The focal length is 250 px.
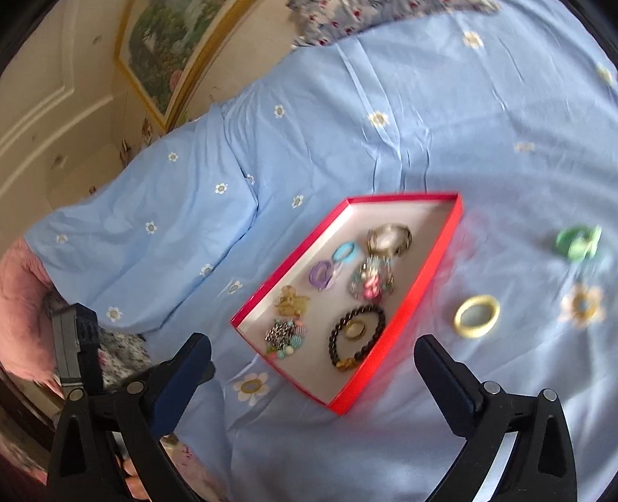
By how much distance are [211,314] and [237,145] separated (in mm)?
656

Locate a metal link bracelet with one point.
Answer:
[389, 238]

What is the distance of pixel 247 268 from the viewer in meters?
0.573

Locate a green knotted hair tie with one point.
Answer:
(576, 241)

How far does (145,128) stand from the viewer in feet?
5.251

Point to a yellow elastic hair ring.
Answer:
[477,316]

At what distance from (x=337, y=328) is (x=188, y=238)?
0.678 m

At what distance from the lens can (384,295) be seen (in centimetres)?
24.3

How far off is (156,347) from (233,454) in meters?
0.530

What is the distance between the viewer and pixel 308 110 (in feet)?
1.954

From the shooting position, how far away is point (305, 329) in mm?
267

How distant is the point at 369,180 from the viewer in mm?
527

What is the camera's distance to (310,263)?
0.379 m

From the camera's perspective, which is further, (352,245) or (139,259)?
(139,259)

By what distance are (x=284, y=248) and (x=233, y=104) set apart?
77.4cm

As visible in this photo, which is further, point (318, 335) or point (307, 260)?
point (307, 260)

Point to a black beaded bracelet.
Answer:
[356,335]

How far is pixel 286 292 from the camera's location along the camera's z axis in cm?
29.8

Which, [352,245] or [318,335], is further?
[352,245]

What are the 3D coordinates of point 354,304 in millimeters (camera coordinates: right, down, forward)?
(49, 57, 260)

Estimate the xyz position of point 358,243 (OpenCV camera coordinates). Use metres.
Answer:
(0.071, -0.012, 0.349)

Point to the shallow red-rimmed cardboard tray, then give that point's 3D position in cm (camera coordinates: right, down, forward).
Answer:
(444,245), at (14.5, -0.7, 23.5)
